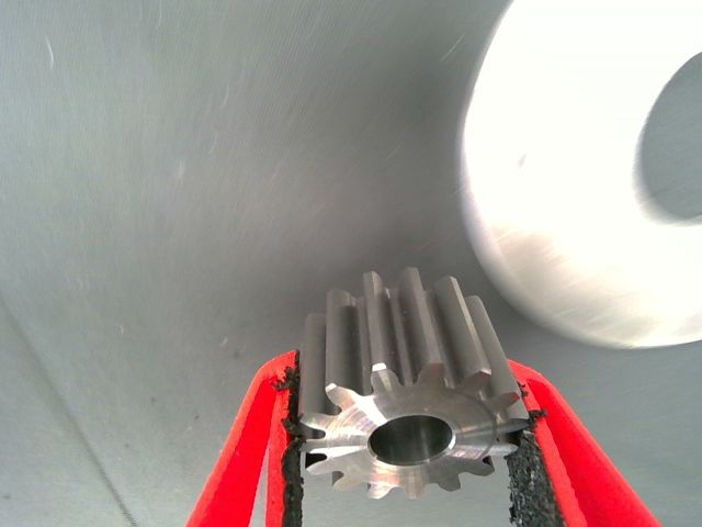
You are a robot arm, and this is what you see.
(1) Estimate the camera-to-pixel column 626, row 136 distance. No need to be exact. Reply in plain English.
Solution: Pixel column 626, row 136 sits about 12 cm away.
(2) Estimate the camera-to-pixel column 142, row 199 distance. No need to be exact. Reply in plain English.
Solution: Pixel column 142, row 199 sits about 13 cm away.
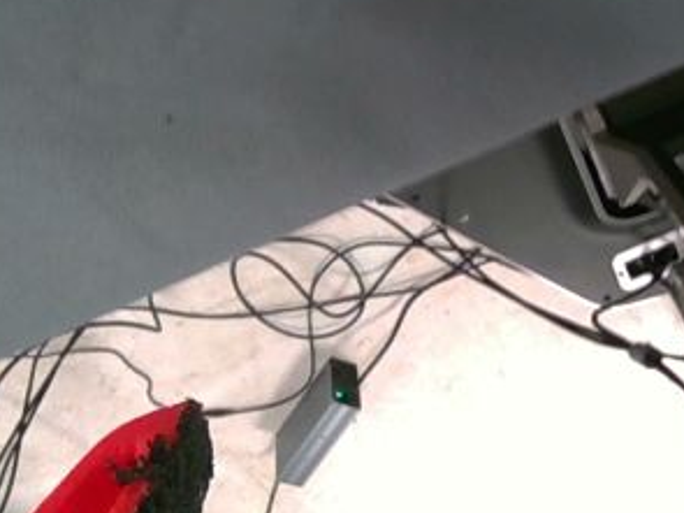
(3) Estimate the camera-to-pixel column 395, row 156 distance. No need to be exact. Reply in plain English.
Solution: Pixel column 395, row 156 sits about 22 cm away.
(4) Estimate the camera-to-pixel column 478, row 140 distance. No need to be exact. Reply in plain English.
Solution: Pixel column 478, row 140 sits about 21 cm away.
